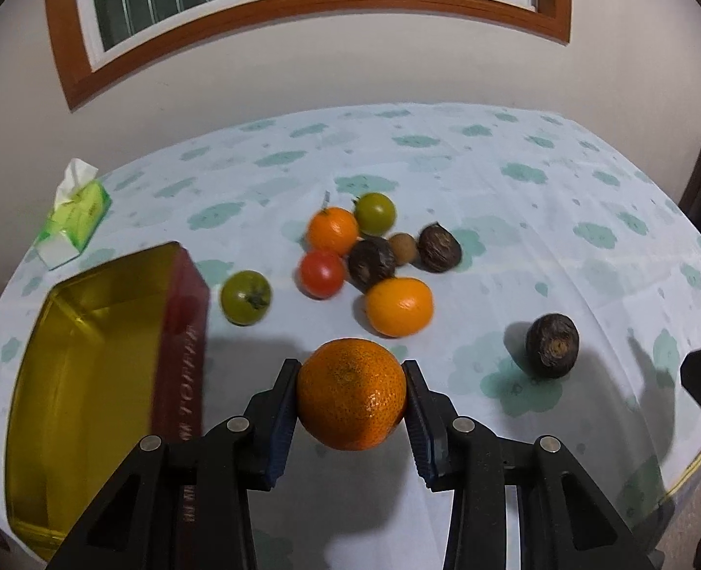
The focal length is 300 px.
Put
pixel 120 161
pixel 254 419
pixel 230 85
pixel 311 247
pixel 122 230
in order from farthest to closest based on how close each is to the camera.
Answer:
1. pixel 120 161
2. pixel 230 85
3. pixel 122 230
4. pixel 311 247
5. pixel 254 419

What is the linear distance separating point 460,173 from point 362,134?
0.17 metres

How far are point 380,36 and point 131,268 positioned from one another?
0.74m

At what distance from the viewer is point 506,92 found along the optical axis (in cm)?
65.3

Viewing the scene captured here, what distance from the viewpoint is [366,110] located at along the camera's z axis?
48.1cm

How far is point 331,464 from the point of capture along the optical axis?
137 millimetres

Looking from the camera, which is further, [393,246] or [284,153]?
[284,153]

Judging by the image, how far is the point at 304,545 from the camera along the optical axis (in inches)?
4.20

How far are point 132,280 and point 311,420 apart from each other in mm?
212

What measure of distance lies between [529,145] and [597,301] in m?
0.31

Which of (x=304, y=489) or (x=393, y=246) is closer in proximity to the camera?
(x=304, y=489)

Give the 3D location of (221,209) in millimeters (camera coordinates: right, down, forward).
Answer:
(-141, -84, 301)

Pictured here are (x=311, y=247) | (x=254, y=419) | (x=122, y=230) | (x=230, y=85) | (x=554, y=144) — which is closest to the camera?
(x=254, y=419)

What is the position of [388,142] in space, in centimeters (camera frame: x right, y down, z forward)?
(5.3, -19.7, 37.8)

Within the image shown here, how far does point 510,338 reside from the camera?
0.576 ft

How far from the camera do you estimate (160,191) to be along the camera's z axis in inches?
14.18

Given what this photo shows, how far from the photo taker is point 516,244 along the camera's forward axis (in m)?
0.23

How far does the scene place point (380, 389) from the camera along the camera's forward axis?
0.09 metres

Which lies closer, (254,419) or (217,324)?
(254,419)

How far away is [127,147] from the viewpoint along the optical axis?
0.65m

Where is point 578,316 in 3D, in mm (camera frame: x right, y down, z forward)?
(173, 23, 179)

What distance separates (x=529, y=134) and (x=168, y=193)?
0.59 m

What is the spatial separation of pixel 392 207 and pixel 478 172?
159 mm
